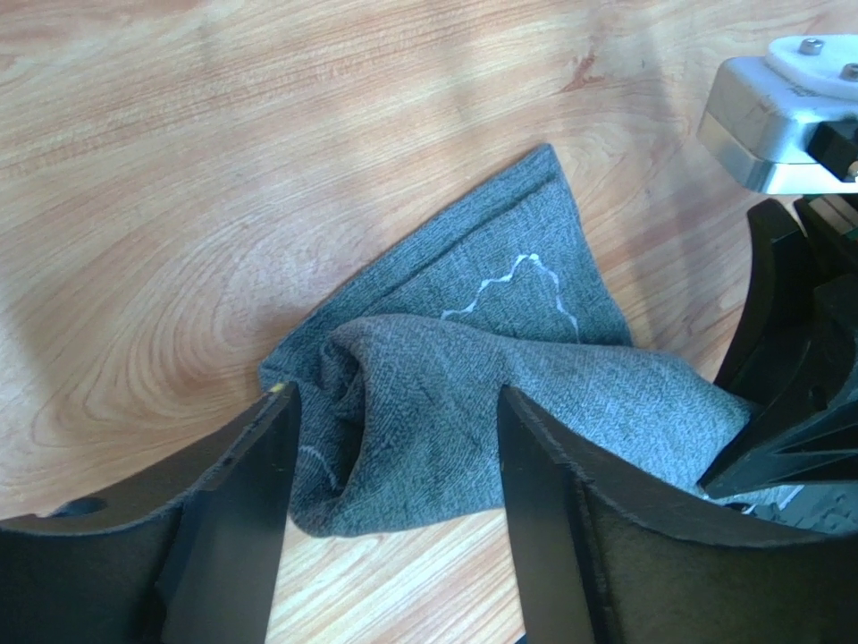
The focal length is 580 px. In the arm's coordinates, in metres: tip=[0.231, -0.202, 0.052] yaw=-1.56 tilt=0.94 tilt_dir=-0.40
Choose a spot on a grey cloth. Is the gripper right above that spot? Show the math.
Grey cloth: pixel (478, 311)
Spot straight below the gripper: (377, 394)
Error right in the image ≈ 0.056 m
Error up in the image ≈ 0.022 m
Image right, in the arm's axes = (cos(yaw), sin(yaw)) = (cos(-1.56), sin(-1.56)) = (0.011, -1.000)
Image up, in the arm's axes = (-sin(yaw), cos(yaw)) = (1.000, 0.011)
Move = error right * image right + error up * image up = 0.056 * (0.011, -1.000) + 0.022 * (1.000, 0.011) = (0.023, -0.056) m
Goal = tip + move = (0.231, -0.202) + (0.023, -0.056) = (0.254, -0.258) m
Distance to move = sqrt(0.023^2 + (-0.056)^2) = 0.061 m
Lined up (within 0.02 m)? 0.061 >= 0.02, so no
